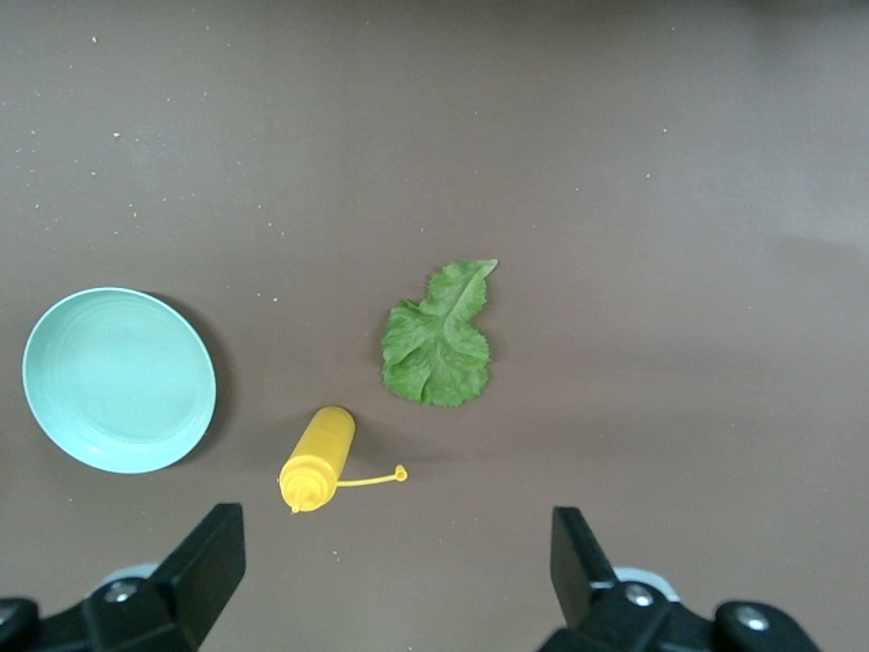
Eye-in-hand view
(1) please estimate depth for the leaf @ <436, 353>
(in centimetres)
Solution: 54.9 cm
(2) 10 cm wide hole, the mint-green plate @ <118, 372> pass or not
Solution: no
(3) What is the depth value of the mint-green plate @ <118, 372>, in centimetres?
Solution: 55.7 cm
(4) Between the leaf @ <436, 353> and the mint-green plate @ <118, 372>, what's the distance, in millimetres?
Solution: 340 mm
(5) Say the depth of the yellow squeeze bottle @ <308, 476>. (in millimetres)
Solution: 424 mm
